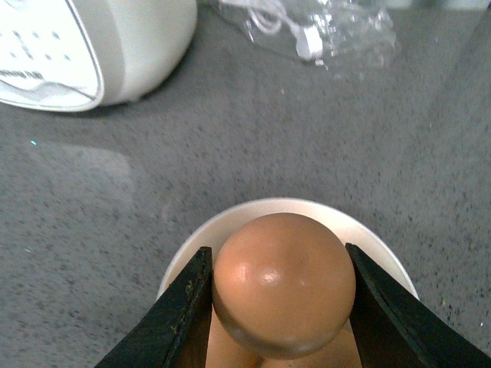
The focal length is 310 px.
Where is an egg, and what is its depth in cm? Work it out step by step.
Location: (284, 272)
Edges: (213, 285), (354, 285)
Apparent size = 354 - 213 = 141 px
Actual size: about 3.9 cm
Distance = focal length * actual size / apparent size = 310 * 3.9 / 141 = 8.6 cm
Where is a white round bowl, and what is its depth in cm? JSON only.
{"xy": [212, 234], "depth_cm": 15.7}
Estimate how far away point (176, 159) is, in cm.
25.5
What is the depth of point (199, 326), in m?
0.080
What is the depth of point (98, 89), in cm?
24.4
